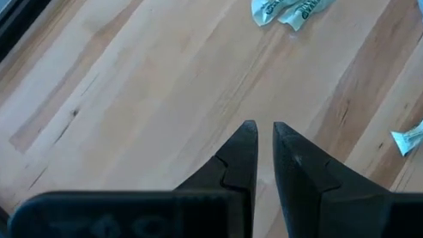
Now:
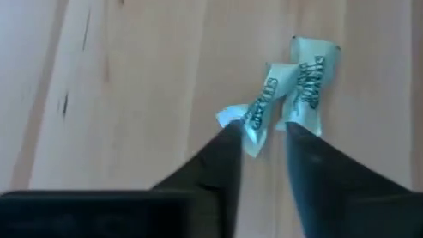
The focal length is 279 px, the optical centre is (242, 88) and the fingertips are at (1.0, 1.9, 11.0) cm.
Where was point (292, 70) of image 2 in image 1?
out of view
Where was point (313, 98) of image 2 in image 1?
[305, 12]
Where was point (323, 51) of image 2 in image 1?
out of view
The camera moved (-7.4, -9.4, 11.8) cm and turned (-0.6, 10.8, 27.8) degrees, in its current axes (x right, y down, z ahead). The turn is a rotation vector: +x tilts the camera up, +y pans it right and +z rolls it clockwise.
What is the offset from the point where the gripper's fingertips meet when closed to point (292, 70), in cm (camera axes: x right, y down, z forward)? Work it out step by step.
Same point in image 1: out of view, so can't triangulate
Depth by eye: about 16.8 cm
Right of the camera = (x - centre x) * depth / focal length = (292 - 242) * 16.8 / 279 = 3.0 cm
Down from the camera = (y - centre y) * depth / focal length = (70 - 88) * 16.8 / 279 = -1.1 cm
From the fingertips = (right, down, depth) - fingertips = (3.0, -1.1, 16.8) - (1.0, 1.9, 11.0) = (2.0, -3.0, 5.8) cm
Would closing now pinch that exact spot? no
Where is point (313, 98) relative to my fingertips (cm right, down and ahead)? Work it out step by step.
Same point in image 1: (305, 12)
Lens distortion: small
With the camera's turn undone = (305, 12) rotated by (0.6, -10.8, -27.8) degrees = (211, 2)
Parallax in x = 211 - 313 = -102 px
Pixels from centre = 211 - 242 = -31 px
Depth = (focal length * move right - pixels from centre * move ahead) / parallax = (279 * (-7.4) - (-31) * 11.8) / (-102) = (-2064.6 - (-365.8)) / (-102) = -1698.8 / (-102) = 16.7 cm
Right of the camera = (x - centre x) * depth / focal length = (313 - 242) * 16.7 / 279 = 4.2 cm
Down from the camera = (y - centre y) * depth / focal length = (98 - 88) * 16.7 / 279 = 0.6 cm
From the fingertips = (right, down, depth) - fingertips = (4.2, 0.6, 16.7) - (1.0, 1.9, 11.0) = (3.2, -1.3, 5.7) cm
Would closing now pinch that exact spot? no
